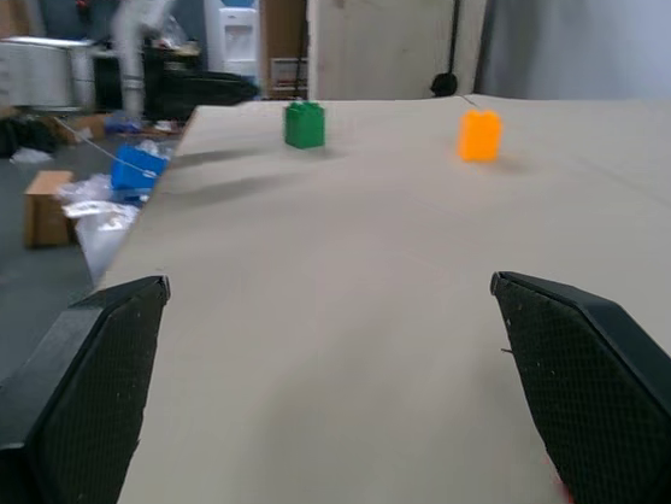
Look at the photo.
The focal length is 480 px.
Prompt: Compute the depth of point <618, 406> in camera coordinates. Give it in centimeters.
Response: 6.6 centimeters

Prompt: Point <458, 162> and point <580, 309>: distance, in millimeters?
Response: 413 millimeters

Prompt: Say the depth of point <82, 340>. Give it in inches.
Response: 2.6 inches

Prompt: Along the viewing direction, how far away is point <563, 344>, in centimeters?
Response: 7.9 centimeters

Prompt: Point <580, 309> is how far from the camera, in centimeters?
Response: 7.6 centimeters

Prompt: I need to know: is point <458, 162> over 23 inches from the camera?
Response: no

